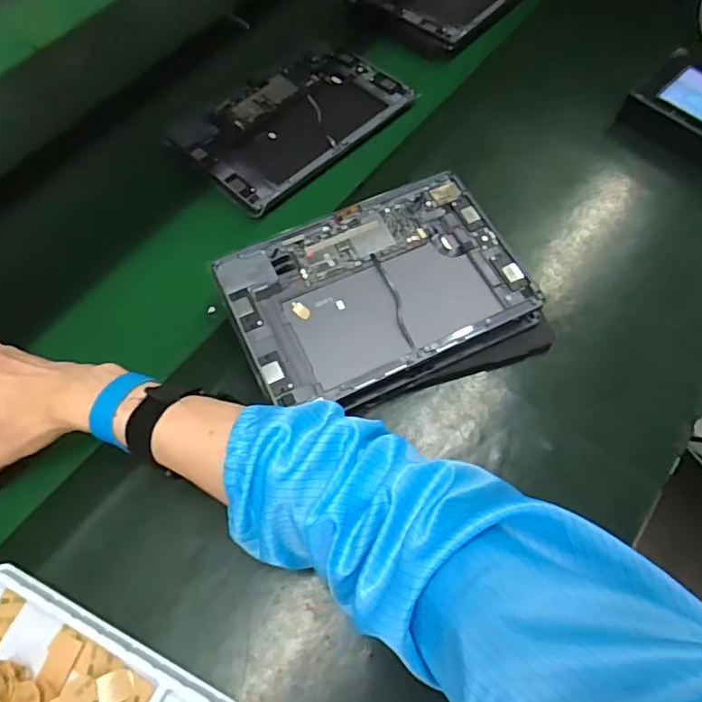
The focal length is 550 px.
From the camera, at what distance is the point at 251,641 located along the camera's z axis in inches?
16.44

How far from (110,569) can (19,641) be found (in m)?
0.076

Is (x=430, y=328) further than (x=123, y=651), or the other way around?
(x=430, y=328)

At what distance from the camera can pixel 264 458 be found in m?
0.349

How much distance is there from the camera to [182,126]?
0.639m

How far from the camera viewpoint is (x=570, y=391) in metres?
0.543

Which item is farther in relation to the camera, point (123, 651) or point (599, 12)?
point (599, 12)

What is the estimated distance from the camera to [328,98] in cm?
66.0

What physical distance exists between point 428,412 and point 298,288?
159mm

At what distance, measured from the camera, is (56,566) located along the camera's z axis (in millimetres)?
426

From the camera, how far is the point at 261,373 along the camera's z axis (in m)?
0.455

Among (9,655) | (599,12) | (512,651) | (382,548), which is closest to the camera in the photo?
(512,651)

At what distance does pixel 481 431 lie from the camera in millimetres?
488

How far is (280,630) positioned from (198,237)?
37.4 cm

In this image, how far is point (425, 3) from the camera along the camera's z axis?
73.6 centimetres

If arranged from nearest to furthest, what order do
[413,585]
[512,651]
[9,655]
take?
[512,651] < [413,585] < [9,655]

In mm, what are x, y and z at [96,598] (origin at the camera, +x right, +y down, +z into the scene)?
(-193, 187, 420)

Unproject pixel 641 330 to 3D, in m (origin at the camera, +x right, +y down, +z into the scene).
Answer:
(0.321, -0.024, 0.626)

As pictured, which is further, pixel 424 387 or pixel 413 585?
pixel 424 387

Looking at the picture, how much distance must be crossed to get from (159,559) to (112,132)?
492 millimetres

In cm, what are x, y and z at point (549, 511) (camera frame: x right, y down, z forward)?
(10.3, 8.3, 29.7)

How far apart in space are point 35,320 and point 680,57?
0.798 meters

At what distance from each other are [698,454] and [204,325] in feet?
2.060
